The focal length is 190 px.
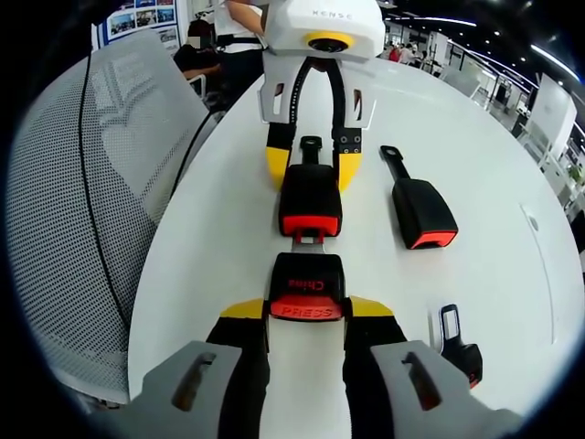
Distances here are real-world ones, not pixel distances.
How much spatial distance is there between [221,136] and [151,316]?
26.9 cm

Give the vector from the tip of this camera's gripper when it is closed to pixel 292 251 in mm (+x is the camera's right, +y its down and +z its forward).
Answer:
(-10, -36, 22)

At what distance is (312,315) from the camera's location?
0.362ft

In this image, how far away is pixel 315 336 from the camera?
0.380ft

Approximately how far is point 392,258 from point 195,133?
0.325 m

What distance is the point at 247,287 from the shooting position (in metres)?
0.138

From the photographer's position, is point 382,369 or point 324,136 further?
point 324,136

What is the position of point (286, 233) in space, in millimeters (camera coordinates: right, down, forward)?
(-11, 12, 157)

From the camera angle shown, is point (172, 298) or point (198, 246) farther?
point (198, 246)

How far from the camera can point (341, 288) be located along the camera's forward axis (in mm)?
116

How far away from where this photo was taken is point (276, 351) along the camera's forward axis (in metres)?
0.109

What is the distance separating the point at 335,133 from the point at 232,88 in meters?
1.080

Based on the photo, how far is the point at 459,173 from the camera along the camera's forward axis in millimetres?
224

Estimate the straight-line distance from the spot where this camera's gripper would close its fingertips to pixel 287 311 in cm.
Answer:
1.9

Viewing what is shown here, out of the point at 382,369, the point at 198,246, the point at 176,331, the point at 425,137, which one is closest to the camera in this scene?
the point at 382,369

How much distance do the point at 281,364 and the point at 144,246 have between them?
192mm

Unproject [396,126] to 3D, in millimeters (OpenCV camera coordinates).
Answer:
(177, -168, 295)

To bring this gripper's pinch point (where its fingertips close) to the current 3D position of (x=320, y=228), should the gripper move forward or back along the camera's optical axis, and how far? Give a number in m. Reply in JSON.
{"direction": "forward", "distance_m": 0.025}

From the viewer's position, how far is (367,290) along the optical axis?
13.5 cm

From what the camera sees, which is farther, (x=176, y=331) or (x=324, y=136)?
(x=324, y=136)

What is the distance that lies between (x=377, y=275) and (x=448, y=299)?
0.075 metres

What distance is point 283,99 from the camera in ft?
0.441

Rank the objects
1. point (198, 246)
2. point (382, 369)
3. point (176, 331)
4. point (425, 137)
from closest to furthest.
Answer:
point (382, 369)
point (176, 331)
point (198, 246)
point (425, 137)

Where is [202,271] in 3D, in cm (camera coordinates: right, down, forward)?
(-8.2, 4.4, 14.5)

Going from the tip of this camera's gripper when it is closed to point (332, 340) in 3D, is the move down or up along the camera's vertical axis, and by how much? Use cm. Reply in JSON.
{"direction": "down", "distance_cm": 2.2}

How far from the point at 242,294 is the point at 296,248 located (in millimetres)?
55

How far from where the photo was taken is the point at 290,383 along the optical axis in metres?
0.094
